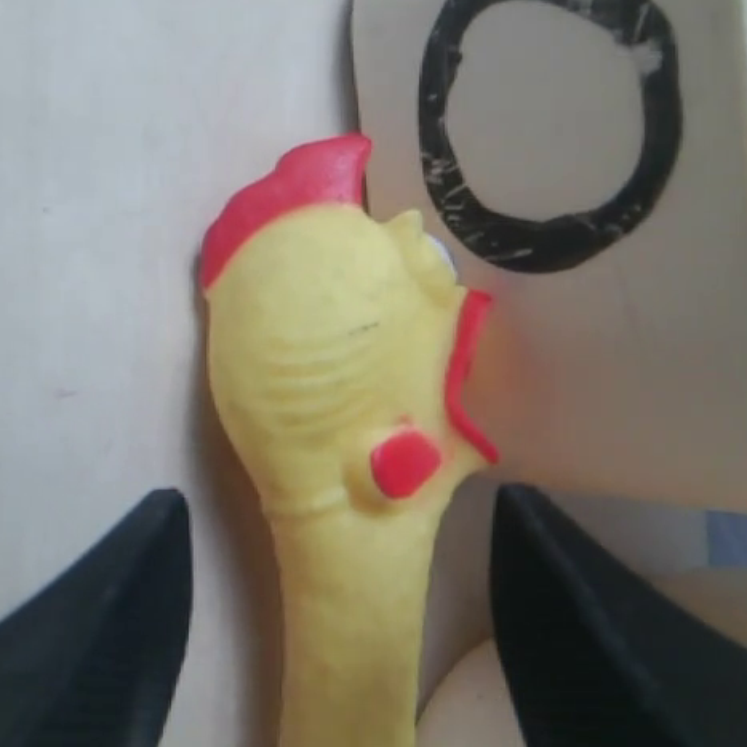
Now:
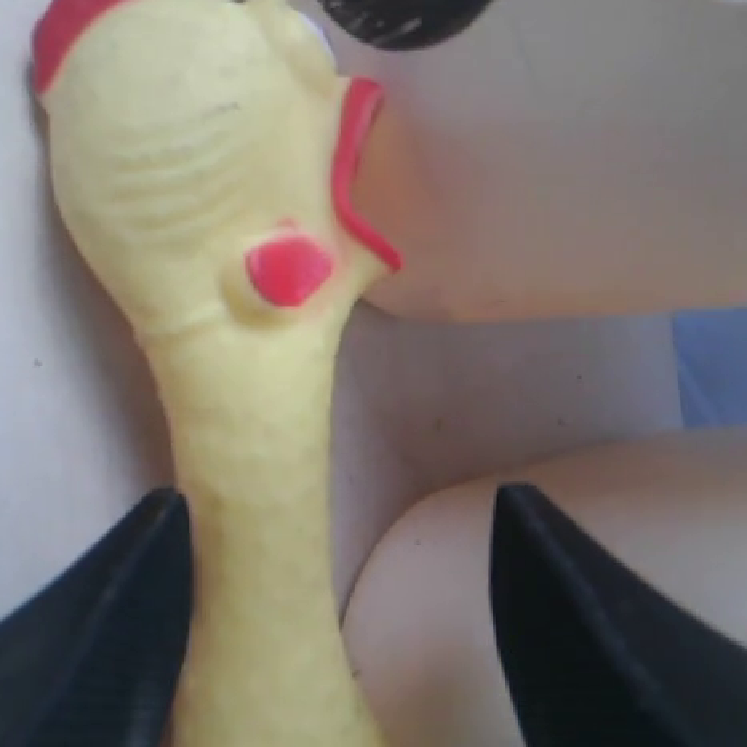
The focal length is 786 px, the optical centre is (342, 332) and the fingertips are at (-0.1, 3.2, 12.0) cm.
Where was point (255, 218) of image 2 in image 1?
[378, 416]
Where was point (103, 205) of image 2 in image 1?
[255, 401]
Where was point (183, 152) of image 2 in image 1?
[328, 364]
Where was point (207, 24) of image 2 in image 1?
[356, 251]
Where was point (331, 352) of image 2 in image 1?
[433, 536]
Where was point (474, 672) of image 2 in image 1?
out of view
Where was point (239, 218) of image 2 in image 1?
[365, 416]
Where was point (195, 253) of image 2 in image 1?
[326, 445]
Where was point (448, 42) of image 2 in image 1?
[557, 273]
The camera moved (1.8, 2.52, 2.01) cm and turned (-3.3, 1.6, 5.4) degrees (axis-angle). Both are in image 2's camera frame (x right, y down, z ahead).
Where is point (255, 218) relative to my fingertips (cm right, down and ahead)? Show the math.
Same point in image 1: (378, 416)
Lens distortion: small
With the camera's turn undone = (378, 416) rotated by (3.3, -1.6, -5.4) degrees = (362, 368)
Parallax in y = 368 - 218 = 150 px
Pixels from centre = 368 - 332 = 36 px
Depth = (focal length * move down - pixels from centre * move ahead) / parallax = (786 * 2.52 - 36 * 2.01) / 150 = (1980.72 - 72.36) / 150 = 1908.36 / 150 = 12.7 cm
Right of the camera = (x - centre x) * depth / focal length = (255 - 342) * 12.7 / 786 = -1.4 cm
Down from the camera = (y - centre y) * depth / focal length = (218 - 332) * 12.7 / 786 = -1.8 cm
Offset = (right, down, depth) - fingertips = (-1.4, -1.8, 12.7) - (-0.1, 3.2, 12.0) = (-1.3, -5.0, 0.7) cm
Would closing now pinch that exact spot? no
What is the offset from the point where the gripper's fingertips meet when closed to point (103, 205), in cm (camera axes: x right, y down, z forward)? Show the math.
Same point in image 1: (255, 401)
Lens distortion: small
With the camera's turn undone = (255, 401) rotated by (3.3, -1.6, -5.4) degrees = (238, 365)
Parallax in y = 365 - 205 = 160 px
Pixels from centre = 365 - 332 = 33 px
Depth = (focal length * move down - pixels from centre * move ahead) / parallax = (786 * 2.52 - 33 * 2.01) / 160 = (1980.72 - 66.33) / 160 = 1914.39 / 160 = 12.0 cm
Right of the camera = (x - centre x) * depth / focal length = (103 - 342) * 12.0 / 786 = -3.6 cm
Down from the camera = (y - centre y) * depth / focal length = (205 - 332) * 12.0 / 786 = -1.9 cm
Offset = (right, down, depth) - fingertips = (-3.6, -1.9, 12.0) - (-0.1, 3.2, 12.0) = (-3.5, -5.1, 0.0) cm
Would closing now pinch that exact spot? no
